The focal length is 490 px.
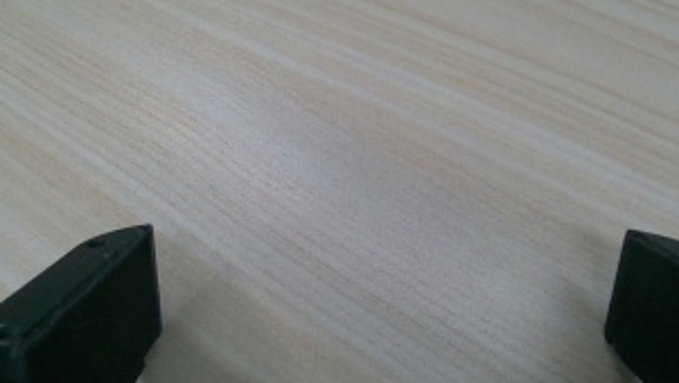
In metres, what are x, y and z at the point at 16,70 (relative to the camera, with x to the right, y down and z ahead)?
(-0.087, -0.033, 0.132)

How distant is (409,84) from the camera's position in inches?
5.15

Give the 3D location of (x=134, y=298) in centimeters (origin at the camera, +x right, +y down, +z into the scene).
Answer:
(-3.0, 1.6, 7.0)

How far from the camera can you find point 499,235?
110 mm

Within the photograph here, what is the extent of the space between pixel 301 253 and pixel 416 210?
0.03 metres

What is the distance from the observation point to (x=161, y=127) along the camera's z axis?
0.403ft

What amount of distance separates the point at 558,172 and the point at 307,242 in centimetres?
6.2

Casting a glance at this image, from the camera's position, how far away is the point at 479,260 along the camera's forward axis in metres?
0.11

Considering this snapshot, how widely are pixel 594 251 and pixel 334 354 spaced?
6.2 centimetres

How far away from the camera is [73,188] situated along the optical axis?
0.374 ft

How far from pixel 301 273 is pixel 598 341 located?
0.06 meters

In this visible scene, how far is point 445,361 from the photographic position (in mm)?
96

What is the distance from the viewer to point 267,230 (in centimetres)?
11.0

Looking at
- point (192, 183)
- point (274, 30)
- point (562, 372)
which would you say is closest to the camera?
point (562, 372)

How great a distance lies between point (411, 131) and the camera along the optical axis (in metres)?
0.12

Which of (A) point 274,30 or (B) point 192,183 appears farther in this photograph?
(A) point 274,30

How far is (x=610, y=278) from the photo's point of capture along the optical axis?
10.6cm

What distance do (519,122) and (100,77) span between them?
110 mm

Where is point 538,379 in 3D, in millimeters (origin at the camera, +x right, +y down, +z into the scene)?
(39, 37, 94)

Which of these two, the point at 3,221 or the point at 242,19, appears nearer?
the point at 3,221

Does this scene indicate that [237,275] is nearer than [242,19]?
Yes

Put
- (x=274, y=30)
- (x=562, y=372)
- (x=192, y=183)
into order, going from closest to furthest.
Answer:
(x=562, y=372) → (x=192, y=183) → (x=274, y=30)

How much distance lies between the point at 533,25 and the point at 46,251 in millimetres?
139
